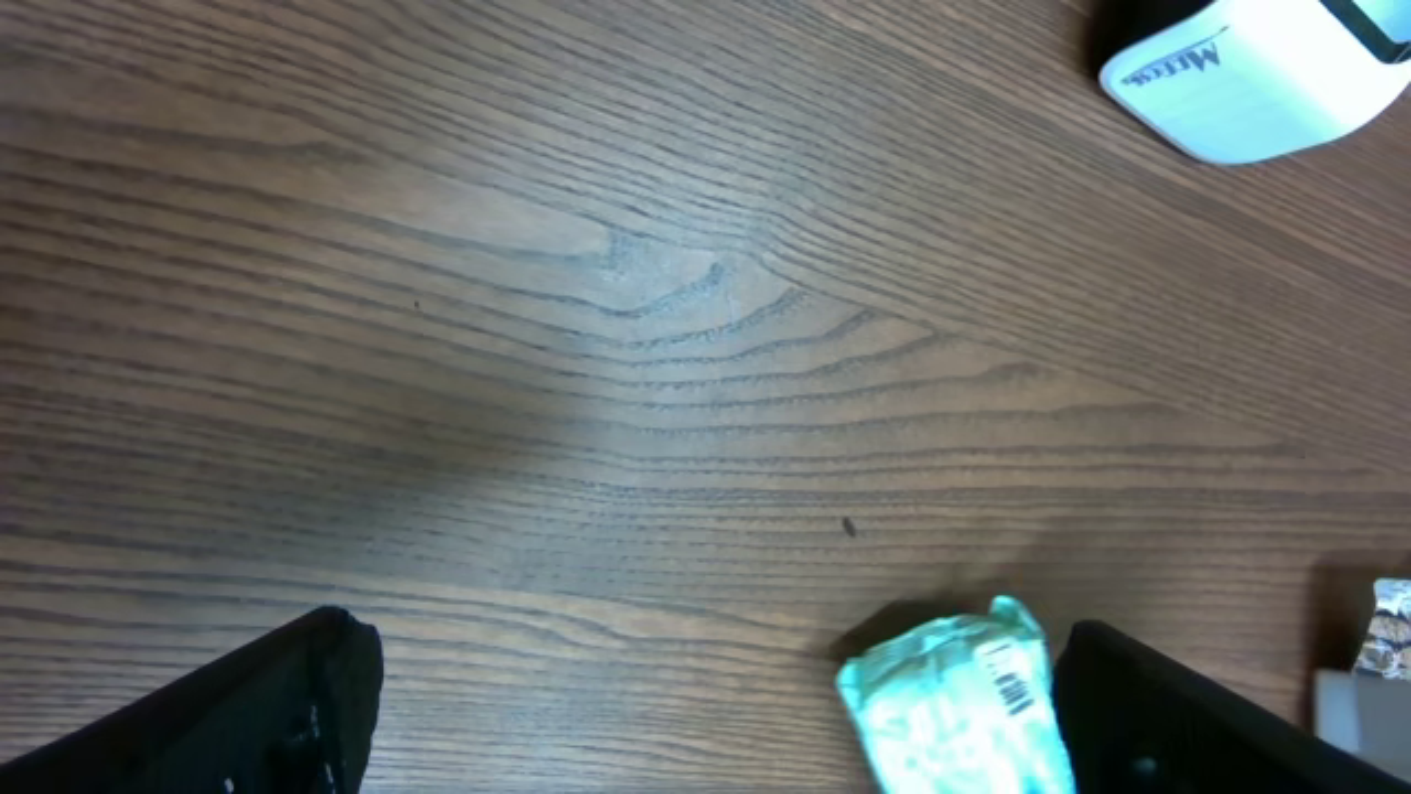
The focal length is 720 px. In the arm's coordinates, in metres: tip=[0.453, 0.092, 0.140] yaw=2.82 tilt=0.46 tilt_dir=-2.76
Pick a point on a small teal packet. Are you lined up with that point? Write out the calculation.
Small teal packet: pixel (942, 691)
Where the gripper would land: (546, 432)
Error right in the picture ≈ 0.135 m
Error up in the picture ≈ -0.099 m
Picture right, in the arm's axes = (cos(yaw), sin(yaw)) = (cos(2.82), sin(2.82)) = (-0.949, 0.316)
Picture up, in the arm's axes = (-sin(yaw), cos(yaw)) = (-0.316, -0.949)
Move = error right · picture right + error up · picture up = 0.135 · (-0.949, 0.316) + (-0.099) · (-0.316, -0.949) = (-0.097, 0.137) m
New position = tip + move = (0.453, 0.092) + (-0.097, 0.137) = (0.356, 0.229) m
Distance to move = √((-0.097)² + 0.137²) = 0.168 m
Lined up (within 0.02 m)? 0.168 ≥ 0.02, so no
